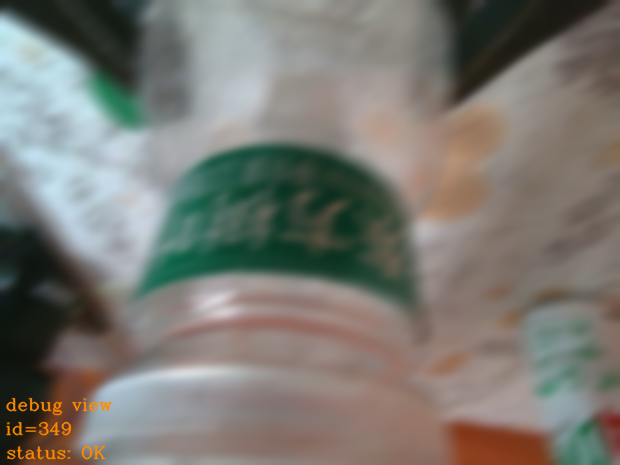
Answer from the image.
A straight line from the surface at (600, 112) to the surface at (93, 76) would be 22 centimeters long.
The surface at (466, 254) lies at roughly 25 centimeters from the camera.
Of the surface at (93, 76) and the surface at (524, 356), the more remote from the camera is the surface at (524, 356).
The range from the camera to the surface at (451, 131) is 18 centimeters.
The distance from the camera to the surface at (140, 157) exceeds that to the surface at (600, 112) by 6 centimeters.
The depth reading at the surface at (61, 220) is 28 centimeters.
